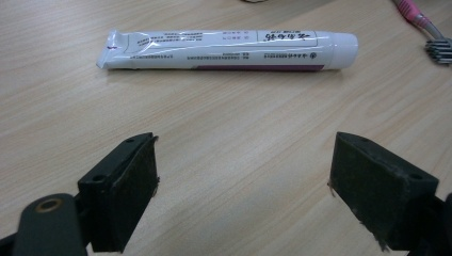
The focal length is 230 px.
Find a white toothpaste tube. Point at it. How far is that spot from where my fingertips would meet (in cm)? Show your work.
Where the fingertips would meet: at (245, 143), depth ≈ 11.4 cm
White toothpaste tube: at (224, 49), depth ≈ 17.4 cm
Ahead = object depth − fingertip depth = 17.4 − 11.4 = 6.0 cm
Right of the fingertips ≈ -1.1 cm
Down from the fingertips ≈ -6.6 cm
Straight-line distance = √(ahead² + right² + down²) = √(6.0² + (-1.1)² + (-6.6)²) = 9.0 cm
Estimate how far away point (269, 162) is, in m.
0.14
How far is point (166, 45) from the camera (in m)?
0.18
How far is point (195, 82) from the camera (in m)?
0.18
